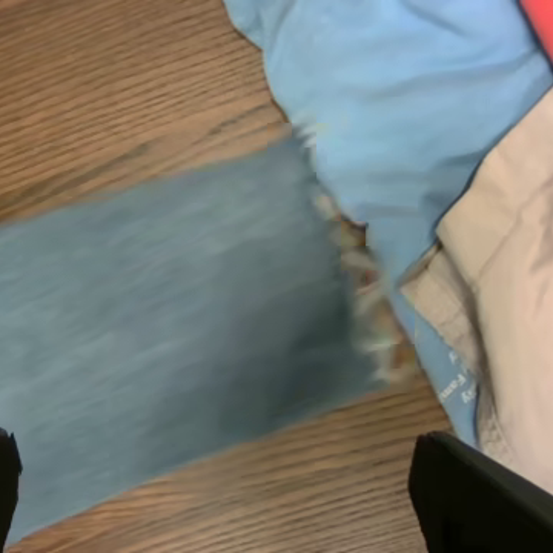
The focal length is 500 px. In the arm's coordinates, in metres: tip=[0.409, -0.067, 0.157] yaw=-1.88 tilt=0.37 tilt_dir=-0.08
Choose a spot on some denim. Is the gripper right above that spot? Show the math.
Denim: at (123, 327)
Where the gripper would land: (242, 320)
Offset right in the picture ≈ -0.062 m
Offset up in the picture ≈ -0.005 m
Picture right, in the arm's axes = (cos(yaw), sin(yaw)) = (cos(-1.88), sin(-1.88)) = (-0.304, -0.953)
Picture up, in the arm's axes = (-sin(yaw), cos(yaw)) = (0.953, -0.304)
Move = offset right * picture right + offset up * picture up = -0.062 * (-0.304, -0.953) + (-0.005) * (0.953, -0.304) = (0.014, 0.061) m
New position = tip + move = (0.409, -0.067) + (0.014, 0.061) = (0.423, -0.006) m
Length of the move = sqrt(0.014^2 + 0.061^2) = 0.063 m
Lined up (within 0.02 m)? 0.063 >= 0.02, so no
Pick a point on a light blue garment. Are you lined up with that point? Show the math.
Light blue garment: at (407, 77)
Where the gripper would land: (242, 320)
Offset right in the picture ≈ 0.077 m
Offset up in the picture ≈ 0.118 m
Picture right, in the arm's axes = (cos(yaw), sin(yaw)) = (cos(-1.88), sin(-1.88)) = (-0.304, -0.953)
Picture up, in the arm's axes = (-sin(yaw), cos(yaw)) = (0.953, -0.304)
Move = offset right * picture right + offset up * picture up = 0.077 * (-0.304, -0.953) + 0.118 * (0.953, -0.304) = (0.089, -0.109) m
New position = tip + move = (0.409, -0.067) + (0.089, -0.109) = (0.498, -0.176) m
Length of the move = sqrt(0.089^2 + (-0.109)^2) = 0.141 m
Lined up (within 0.02 m)? 0.141 >= 0.02, so no
